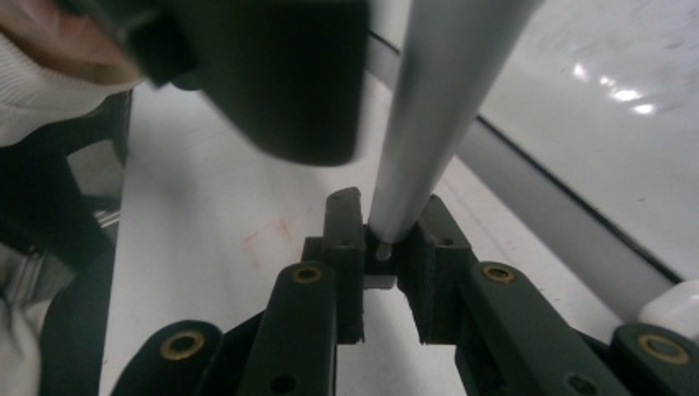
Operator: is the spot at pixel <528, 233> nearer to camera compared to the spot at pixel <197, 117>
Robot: yes
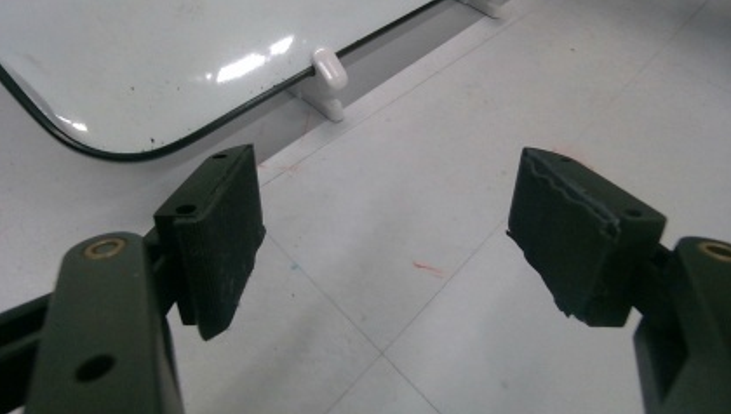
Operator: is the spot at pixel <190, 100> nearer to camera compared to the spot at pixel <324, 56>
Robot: yes
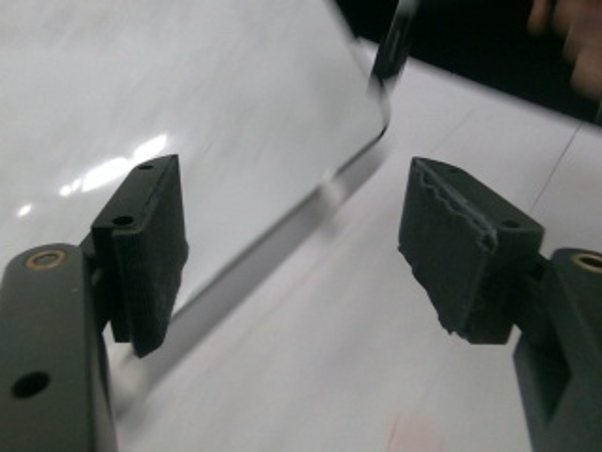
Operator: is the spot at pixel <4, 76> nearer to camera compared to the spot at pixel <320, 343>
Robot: yes
